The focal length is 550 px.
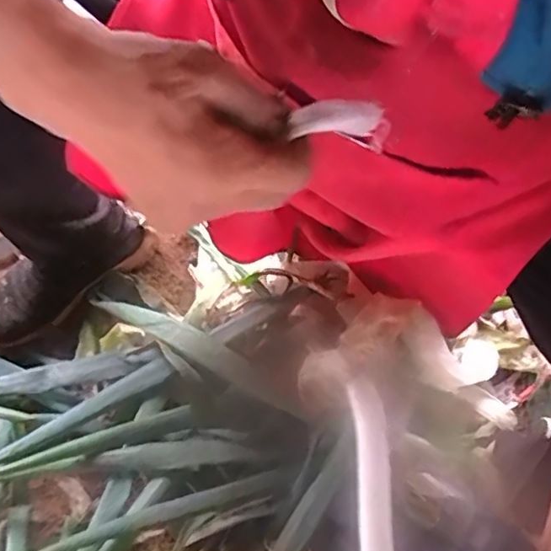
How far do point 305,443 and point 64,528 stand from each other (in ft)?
1.163

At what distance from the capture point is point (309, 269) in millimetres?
727

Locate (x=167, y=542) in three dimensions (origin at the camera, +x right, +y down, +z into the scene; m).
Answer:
(-0.132, 0.330, 0.690)

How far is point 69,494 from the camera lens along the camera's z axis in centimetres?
74.5

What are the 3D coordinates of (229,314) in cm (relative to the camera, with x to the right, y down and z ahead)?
(-5.8, 5.0, 71.5)

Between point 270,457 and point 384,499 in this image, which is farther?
point 270,457

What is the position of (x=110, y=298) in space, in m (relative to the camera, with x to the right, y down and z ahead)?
(-0.226, 0.032, 0.786)

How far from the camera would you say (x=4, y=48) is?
0.835ft

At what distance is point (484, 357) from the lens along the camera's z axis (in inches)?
26.67

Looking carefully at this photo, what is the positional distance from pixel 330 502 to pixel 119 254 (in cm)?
42.1

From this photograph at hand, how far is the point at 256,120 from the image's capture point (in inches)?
10.43

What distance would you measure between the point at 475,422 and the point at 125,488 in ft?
1.372

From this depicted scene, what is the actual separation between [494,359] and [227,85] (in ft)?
1.794

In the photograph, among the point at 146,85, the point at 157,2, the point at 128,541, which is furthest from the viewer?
the point at 128,541

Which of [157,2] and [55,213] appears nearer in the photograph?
[157,2]

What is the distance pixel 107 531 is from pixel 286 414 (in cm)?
22.4

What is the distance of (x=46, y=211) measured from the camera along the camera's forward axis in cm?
60.3

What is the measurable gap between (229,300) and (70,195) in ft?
0.753

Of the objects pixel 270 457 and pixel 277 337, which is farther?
pixel 277 337

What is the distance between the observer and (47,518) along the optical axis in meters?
0.741

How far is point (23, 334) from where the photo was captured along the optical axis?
2.479 ft

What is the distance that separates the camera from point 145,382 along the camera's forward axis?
2.265 ft

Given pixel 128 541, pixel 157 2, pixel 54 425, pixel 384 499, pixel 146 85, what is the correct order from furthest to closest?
pixel 54 425
pixel 128 541
pixel 157 2
pixel 384 499
pixel 146 85
